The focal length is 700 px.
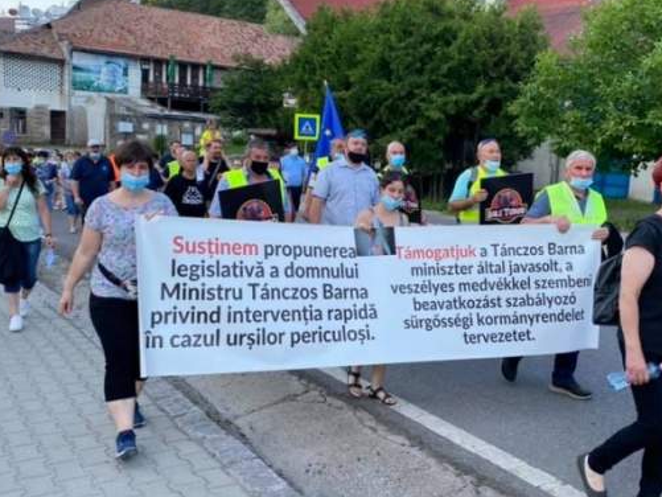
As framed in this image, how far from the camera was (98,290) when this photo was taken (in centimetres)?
407

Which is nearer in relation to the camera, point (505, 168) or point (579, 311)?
point (579, 311)

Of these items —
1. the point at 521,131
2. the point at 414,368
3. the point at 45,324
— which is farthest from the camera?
the point at 521,131

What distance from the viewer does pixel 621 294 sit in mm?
3150

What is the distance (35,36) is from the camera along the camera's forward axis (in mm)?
49240

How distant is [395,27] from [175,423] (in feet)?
71.1

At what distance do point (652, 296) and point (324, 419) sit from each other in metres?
2.27

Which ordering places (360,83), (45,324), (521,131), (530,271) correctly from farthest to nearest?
(360,83) > (521,131) > (45,324) > (530,271)

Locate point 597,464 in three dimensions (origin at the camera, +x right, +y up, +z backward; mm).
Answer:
(1317, -1065, -3467)

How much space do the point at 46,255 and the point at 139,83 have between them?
4421 centimetres

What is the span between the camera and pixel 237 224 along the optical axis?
4.38 metres

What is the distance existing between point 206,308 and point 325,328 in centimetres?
78

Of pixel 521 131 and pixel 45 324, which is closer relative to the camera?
pixel 45 324

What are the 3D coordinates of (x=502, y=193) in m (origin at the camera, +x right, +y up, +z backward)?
(1.40, 0.45, -5.71)

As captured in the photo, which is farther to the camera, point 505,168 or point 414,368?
point 505,168

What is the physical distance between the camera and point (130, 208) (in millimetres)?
4125

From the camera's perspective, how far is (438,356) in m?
4.72

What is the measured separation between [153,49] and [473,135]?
1308 inches

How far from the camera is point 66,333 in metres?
6.70

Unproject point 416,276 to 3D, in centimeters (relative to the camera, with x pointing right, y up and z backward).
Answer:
(57, -19, -469)

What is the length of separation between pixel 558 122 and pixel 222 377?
1606 cm

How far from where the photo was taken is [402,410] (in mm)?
4741

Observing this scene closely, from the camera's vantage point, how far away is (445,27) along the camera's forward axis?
23630 mm
